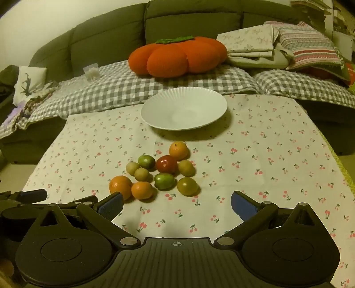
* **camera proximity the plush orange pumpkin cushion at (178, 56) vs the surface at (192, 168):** surface at (192, 168)
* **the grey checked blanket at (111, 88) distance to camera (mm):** 510
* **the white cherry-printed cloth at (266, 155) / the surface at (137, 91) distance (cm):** 41.8
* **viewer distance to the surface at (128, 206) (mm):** 254
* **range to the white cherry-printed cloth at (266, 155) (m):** 0.292
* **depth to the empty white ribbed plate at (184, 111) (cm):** 43.7
